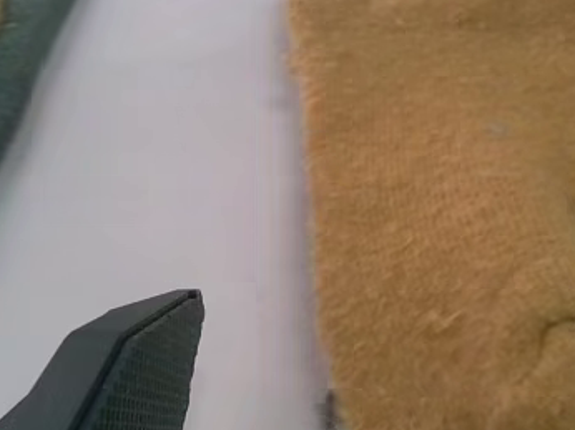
How far off is the sock @ (529, 191) from whoever took this picture (centimeters)?

10 centimeters

Does the spot at (299, 75) appear closer to the camera than the spot at (544, 361) in this picture? (yes/no)

no

Does the spot at (25, 180) fall at a range of less than 8 centimeters from the camera? (yes/no)

no

which one is more distant the spot at (376, 238) or the spot at (560, 291)

the spot at (376, 238)

Can you tell how far the spot at (270, 327) is from the camera (centimeters)?

12 centimeters

Looking at this photo, what's the depth of the spot at (373, 183) (centimeters)?

12 centimeters

Judging from the image, how far is the spot at (560, 291) from the sock @ (529, 191) (centimeters)?

2 centimeters

Give me the direct distance from the spot at (373, 183) to the spot at (299, 75). Measure in centimeters.

4 centimeters

